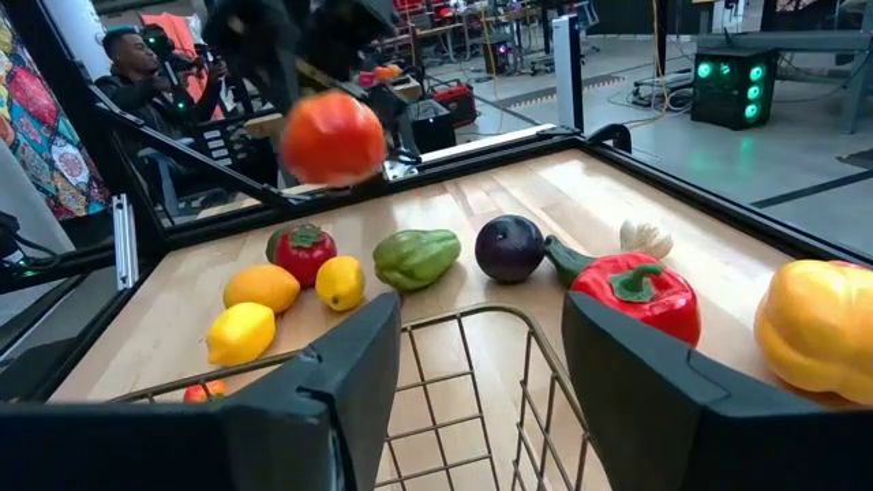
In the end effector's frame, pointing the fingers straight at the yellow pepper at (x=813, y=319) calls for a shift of 20.4 cm right and 7.1 cm down.
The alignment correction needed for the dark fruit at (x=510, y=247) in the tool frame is 6.1 cm right and 9.5 cm down.
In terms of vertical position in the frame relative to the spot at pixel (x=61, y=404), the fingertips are further up.
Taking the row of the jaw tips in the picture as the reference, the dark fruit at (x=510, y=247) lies above it.
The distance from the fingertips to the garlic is 35.7 cm.
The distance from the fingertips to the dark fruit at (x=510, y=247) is 32.1 cm.
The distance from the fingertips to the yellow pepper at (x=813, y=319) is 24.8 cm.
